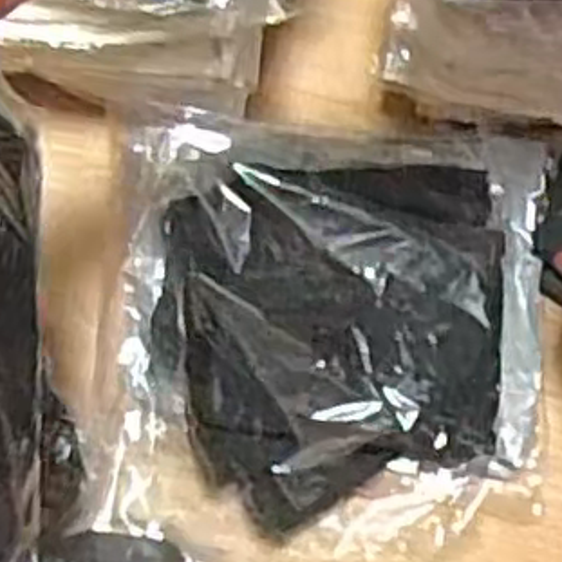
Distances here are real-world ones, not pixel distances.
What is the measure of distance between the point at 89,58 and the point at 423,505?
12.02 inches

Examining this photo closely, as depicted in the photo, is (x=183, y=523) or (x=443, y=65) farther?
(x=443, y=65)

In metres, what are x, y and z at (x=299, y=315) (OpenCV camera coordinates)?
(0.010, 0.019, 0.620)

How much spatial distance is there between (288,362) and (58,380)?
134 mm

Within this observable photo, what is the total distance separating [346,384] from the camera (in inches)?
24.16

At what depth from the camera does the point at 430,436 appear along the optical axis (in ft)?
2.011

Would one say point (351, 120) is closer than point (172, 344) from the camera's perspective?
No

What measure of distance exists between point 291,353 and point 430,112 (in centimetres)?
18.9

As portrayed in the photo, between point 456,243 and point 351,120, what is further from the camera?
point 351,120

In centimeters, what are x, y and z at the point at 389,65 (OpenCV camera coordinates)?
(6.5, -12.9, 67.2)

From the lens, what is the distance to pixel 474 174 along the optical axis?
663 millimetres

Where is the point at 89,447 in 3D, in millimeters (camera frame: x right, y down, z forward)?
(-105, 91, 616)

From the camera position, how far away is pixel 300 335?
0.617 metres

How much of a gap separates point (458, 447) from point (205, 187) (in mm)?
199

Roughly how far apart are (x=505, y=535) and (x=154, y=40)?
0.340 m

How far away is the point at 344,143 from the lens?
2.238 ft

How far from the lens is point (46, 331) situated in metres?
0.653

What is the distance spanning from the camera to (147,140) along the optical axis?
66.9 cm

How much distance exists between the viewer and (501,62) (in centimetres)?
65.5

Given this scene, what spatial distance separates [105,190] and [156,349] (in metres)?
0.121

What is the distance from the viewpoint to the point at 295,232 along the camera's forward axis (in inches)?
24.86
